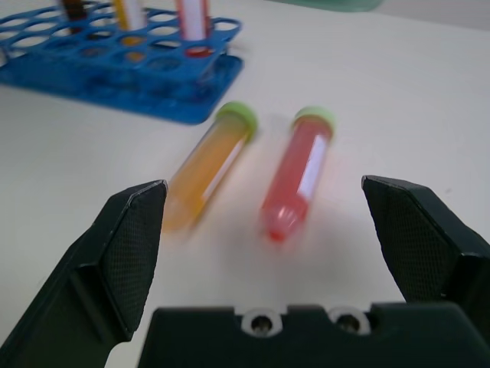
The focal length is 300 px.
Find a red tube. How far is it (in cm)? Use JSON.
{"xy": [298, 172], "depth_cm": 19.3}
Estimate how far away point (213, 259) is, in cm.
17.3
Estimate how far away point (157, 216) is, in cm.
9.4
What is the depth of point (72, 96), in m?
0.287
